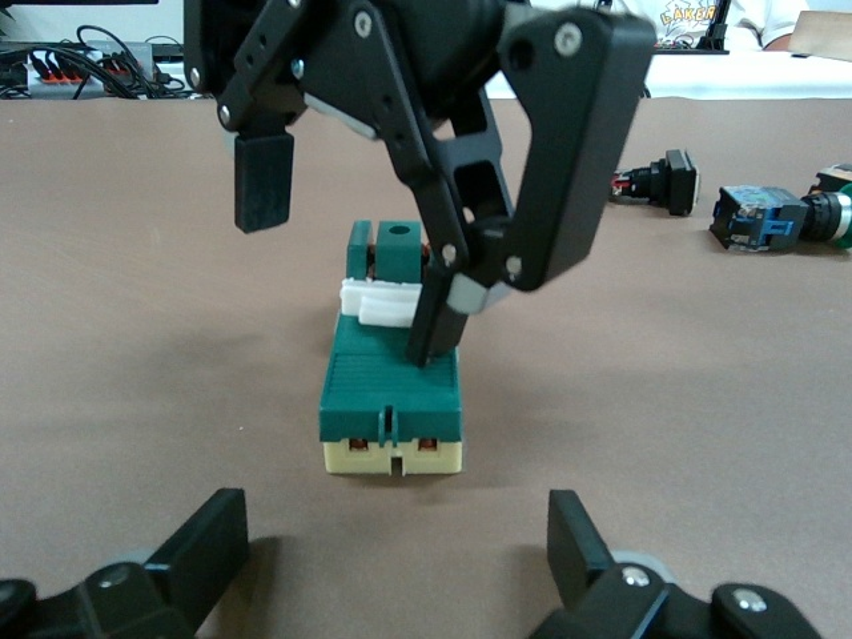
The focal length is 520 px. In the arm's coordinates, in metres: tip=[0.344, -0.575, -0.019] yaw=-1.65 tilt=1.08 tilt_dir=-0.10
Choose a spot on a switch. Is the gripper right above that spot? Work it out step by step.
Switch: pixel (394, 394)
Where the gripper would land: (397, 520)
Gap right in the image ≈ 0.000 m
Gap up in the image ≈ 0.016 m
Image right, in the arm's axes = (cos(yaw), sin(yaw)) = (cos(-1.65), sin(-1.65)) = (-0.079, -0.997)
Image up, in the arm's axes = (-sin(yaw), cos(yaw)) = (0.997, -0.079)
Move = gap right · image right + gap up · image up = 0.000 · (-0.079, -0.997) + 0.016 · (0.997, -0.079) = (0.016, -0.001) m
New position = tip + move = (0.344, -0.575) + (0.016, -0.001) = (0.360, -0.576) m
Distance to move = √(0.016² + (-0.001)²) = 0.016 m
Lined up (within 0.02 m)? 0.016 < 0.02, so yes
